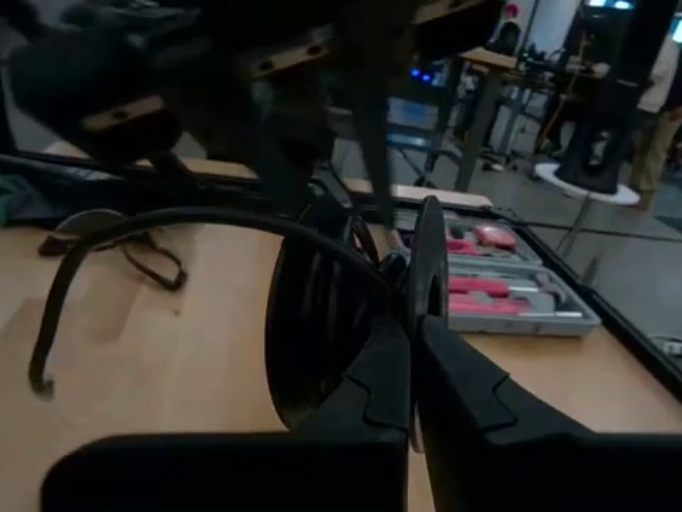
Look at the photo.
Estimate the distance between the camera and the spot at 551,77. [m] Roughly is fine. About 3.9 m.
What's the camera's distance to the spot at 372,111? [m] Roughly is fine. About 0.2 m.
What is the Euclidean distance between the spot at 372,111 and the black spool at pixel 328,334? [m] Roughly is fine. About 0.1 m.
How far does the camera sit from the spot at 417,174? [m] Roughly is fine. About 3.4 m.
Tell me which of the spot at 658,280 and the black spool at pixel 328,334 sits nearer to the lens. The black spool at pixel 328,334.
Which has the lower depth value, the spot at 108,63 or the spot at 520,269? The spot at 108,63.
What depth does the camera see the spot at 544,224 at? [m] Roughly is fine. About 3.2 m.
